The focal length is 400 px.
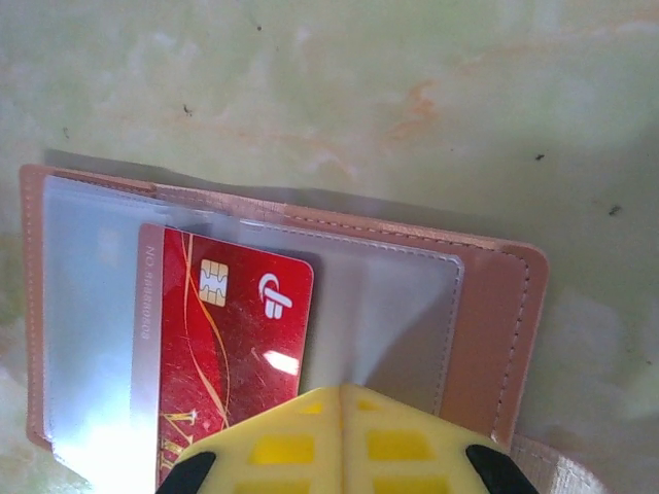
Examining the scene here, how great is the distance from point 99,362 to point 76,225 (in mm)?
46

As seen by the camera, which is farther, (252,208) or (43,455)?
(43,455)

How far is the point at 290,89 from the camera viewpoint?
0.327 feet

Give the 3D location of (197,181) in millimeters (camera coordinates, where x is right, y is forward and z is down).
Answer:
(-39, 114, -19)

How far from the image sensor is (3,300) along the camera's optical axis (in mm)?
160

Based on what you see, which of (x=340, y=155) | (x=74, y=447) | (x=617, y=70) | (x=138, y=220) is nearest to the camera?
(x=617, y=70)

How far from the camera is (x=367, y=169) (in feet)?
0.309

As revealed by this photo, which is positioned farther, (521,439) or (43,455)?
(43,455)

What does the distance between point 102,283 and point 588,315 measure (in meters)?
0.134

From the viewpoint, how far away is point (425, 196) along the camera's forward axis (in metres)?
0.090

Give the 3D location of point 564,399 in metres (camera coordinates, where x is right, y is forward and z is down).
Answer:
(0.048, 0.083, 0.032)

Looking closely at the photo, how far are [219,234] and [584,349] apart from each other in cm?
8.9

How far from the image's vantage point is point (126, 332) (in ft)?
0.410

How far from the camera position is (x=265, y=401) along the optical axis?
10.6 cm

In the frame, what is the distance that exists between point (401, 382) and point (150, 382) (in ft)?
0.255

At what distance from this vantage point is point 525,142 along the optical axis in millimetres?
80

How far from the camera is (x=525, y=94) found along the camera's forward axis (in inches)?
3.13
